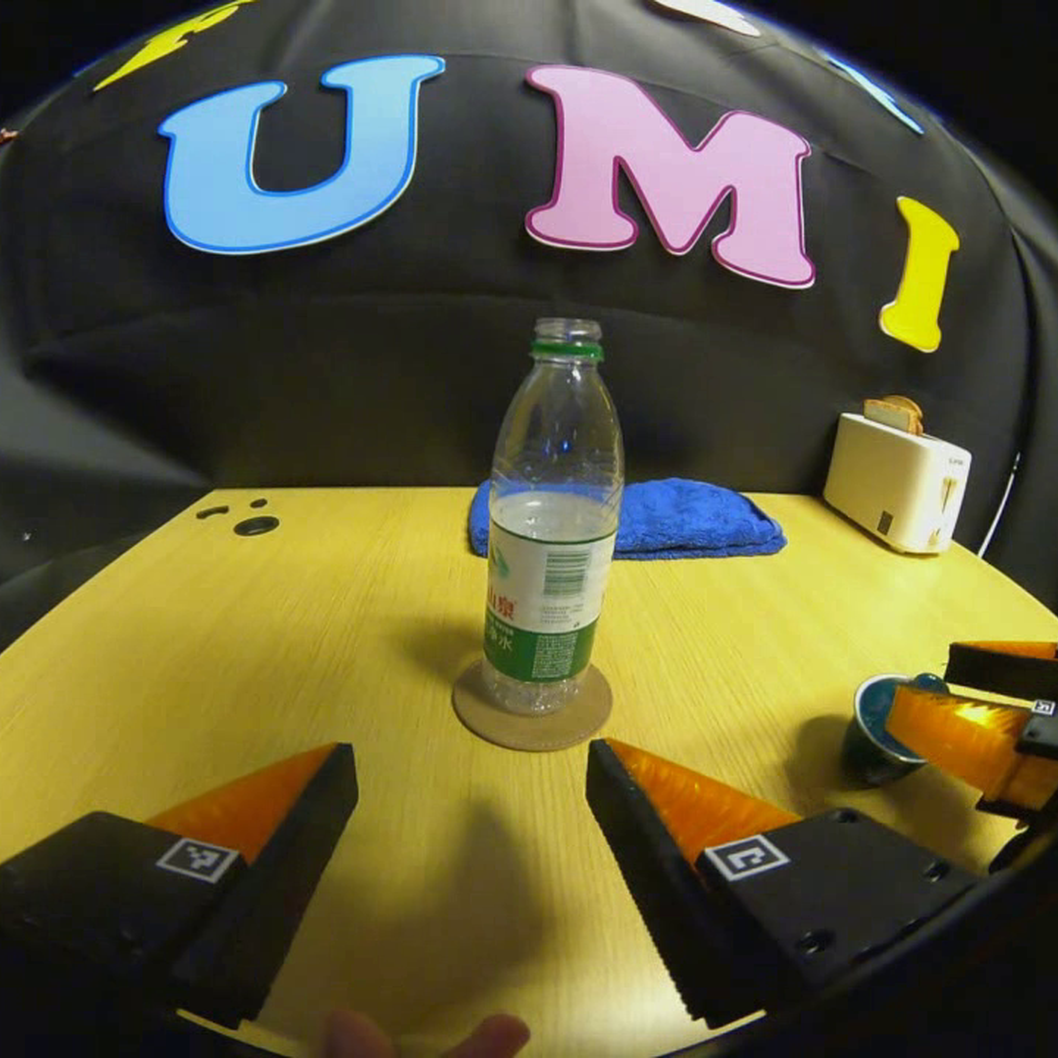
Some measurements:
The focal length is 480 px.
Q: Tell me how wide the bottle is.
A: About 5.5 centimetres across.
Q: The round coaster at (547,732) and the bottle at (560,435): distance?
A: It comes to 17.1 centimetres.
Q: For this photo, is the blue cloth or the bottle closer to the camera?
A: The bottle sits closer.
